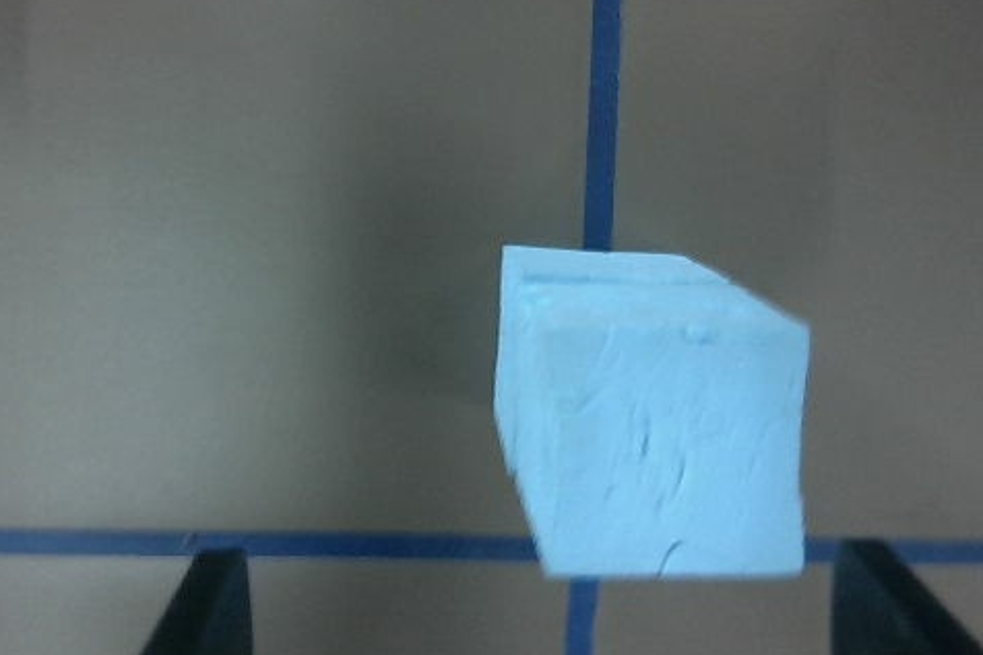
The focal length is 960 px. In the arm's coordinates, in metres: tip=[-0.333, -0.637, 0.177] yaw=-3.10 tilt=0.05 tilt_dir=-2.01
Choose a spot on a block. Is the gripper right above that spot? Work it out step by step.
Block: at (649, 383)
Going straight down, the gripper lands at: (490, 359)
Offset right in the picture ≈ 0.032 m
Offset up in the picture ≈ 0.017 m (as if seen from straight overhead; perspective puts the point's pixel below the landing spot)
Picture right, in the arm's axes = (cos(yaw), sin(yaw)) = (cos(-3.10), sin(-3.10)) = (-0.999, -0.042)
Picture up, in the arm's axes = (-sin(yaw), cos(yaw)) = (0.042, -0.999)
Move = offset right · picture right + offset up · picture up = 0.032 · (-0.999, -0.042) + 0.017 · (0.042, -0.999) = (-0.031, -0.018) m
Target = tip + move = (-0.333, -0.637) + (-0.031, -0.018) = (-0.364, -0.655) m
Distance to move = √((-0.031)² + (-0.018)²) = 0.036 m
Lined up (within 0.02 m)? 0.036 ≥ 0.02, so no
